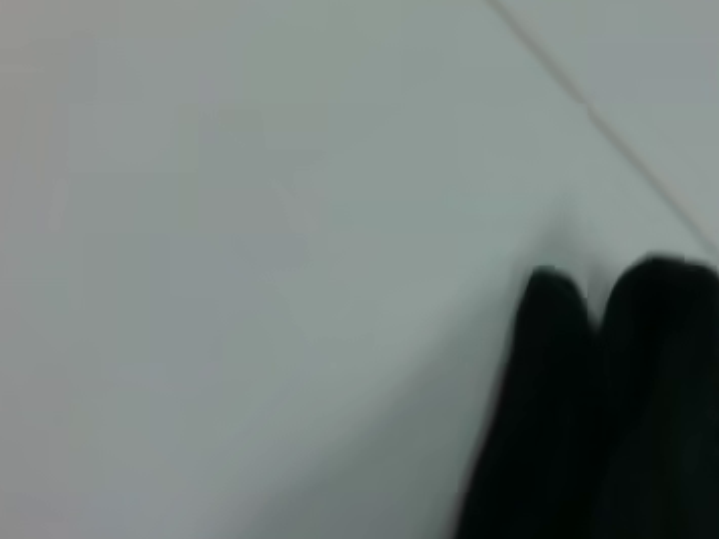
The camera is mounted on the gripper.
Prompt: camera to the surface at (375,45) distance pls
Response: 30.8 cm

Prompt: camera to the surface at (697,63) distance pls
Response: 45.8 cm

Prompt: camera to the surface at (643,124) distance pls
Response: 40.2 cm

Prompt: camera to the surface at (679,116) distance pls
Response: 42.8 cm

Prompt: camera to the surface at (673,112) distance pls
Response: 42.5 cm

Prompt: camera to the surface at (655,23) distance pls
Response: 44.3 cm

